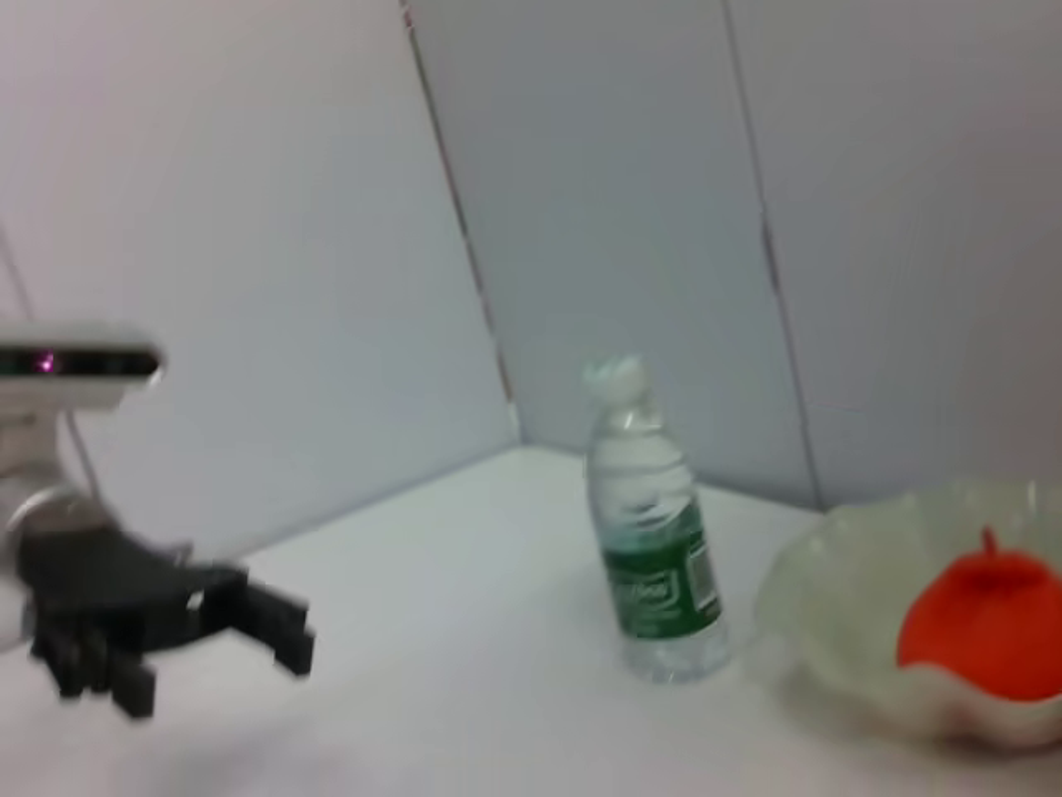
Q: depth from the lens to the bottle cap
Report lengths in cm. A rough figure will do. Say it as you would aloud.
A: fifty-one centimetres
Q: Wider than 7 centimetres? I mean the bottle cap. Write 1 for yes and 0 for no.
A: 0
